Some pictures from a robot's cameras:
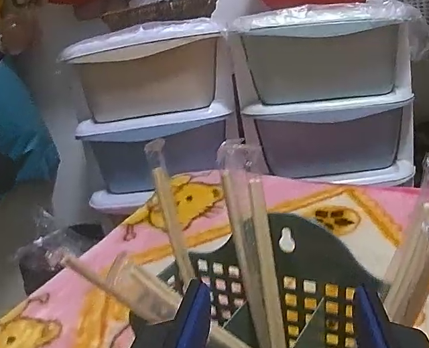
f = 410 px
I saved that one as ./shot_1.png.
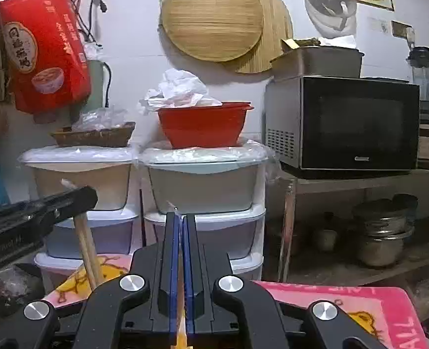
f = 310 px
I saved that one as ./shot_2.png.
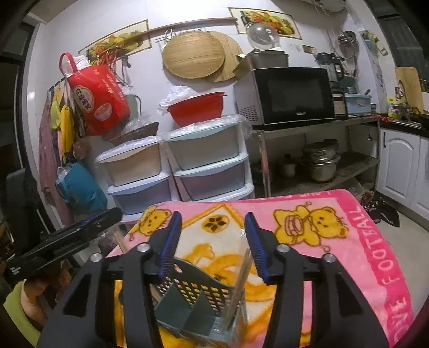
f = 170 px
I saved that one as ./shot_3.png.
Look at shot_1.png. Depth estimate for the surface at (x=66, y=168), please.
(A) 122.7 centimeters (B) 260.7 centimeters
A
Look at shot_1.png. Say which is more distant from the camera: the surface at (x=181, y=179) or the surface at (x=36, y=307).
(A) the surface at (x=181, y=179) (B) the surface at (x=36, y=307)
A
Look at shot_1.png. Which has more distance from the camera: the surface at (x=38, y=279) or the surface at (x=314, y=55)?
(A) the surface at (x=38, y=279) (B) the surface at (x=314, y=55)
A
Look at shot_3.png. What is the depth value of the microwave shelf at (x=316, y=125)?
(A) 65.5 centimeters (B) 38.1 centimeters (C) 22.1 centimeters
A
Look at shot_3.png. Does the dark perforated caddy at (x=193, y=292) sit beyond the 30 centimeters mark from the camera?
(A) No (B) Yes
A
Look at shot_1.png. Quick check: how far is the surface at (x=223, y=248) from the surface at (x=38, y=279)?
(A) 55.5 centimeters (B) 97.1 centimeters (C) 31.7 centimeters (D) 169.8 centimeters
B
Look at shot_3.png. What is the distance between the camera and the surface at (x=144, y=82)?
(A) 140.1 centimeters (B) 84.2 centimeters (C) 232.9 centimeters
B
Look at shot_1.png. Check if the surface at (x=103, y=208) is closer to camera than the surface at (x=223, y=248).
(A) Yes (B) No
B
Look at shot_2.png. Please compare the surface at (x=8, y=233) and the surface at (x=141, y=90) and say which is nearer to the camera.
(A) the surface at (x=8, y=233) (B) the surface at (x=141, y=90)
A
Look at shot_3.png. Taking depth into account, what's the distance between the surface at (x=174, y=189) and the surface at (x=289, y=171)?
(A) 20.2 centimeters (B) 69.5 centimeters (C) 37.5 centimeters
B
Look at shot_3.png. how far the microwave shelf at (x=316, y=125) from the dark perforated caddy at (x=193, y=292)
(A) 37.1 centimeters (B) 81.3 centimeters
B
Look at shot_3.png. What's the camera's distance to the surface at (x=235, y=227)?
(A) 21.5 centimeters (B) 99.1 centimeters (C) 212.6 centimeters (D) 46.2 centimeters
D
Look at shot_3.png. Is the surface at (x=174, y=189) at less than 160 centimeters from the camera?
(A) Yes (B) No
A
